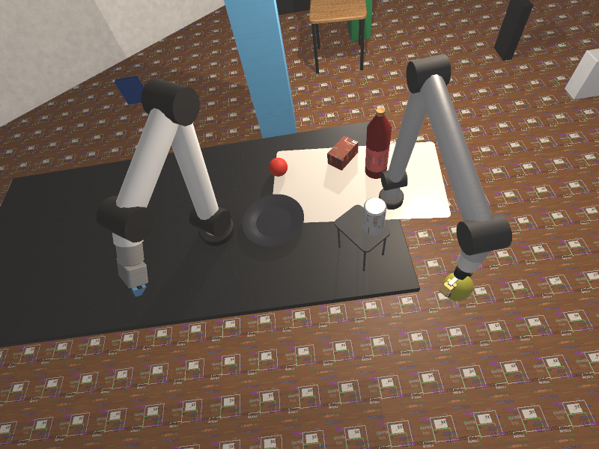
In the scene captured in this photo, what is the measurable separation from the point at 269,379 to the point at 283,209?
929 mm

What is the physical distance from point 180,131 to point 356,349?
4.516ft

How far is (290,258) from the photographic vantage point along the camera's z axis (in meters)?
1.31

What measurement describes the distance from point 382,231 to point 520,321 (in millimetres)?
1190

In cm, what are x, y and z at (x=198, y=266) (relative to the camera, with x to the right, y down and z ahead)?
(-38.0, 15.5, 134.1)

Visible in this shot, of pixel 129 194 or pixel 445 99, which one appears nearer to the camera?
pixel 445 99

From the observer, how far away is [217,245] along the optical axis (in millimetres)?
1370

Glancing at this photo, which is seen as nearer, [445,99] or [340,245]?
[445,99]

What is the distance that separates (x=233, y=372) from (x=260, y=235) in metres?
0.89

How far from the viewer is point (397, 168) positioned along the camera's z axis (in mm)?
1170

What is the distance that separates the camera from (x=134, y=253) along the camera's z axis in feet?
3.39

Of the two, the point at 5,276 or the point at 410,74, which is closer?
the point at 410,74

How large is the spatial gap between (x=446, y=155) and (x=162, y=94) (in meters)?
0.71

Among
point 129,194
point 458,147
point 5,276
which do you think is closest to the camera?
point 458,147

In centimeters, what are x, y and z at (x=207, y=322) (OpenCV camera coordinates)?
(-52.1, 55.0, 201.7)

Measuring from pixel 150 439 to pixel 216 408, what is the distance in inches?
13.30

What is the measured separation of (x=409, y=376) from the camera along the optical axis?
1.74 metres

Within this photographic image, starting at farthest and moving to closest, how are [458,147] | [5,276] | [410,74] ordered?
[5,276], [410,74], [458,147]

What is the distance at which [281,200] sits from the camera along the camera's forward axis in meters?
1.44

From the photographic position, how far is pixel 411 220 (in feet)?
7.25

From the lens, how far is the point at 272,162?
148.7 centimetres

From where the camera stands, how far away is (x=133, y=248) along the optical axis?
40.44 inches

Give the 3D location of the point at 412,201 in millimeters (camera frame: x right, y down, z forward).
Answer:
(436, -88, 1378)
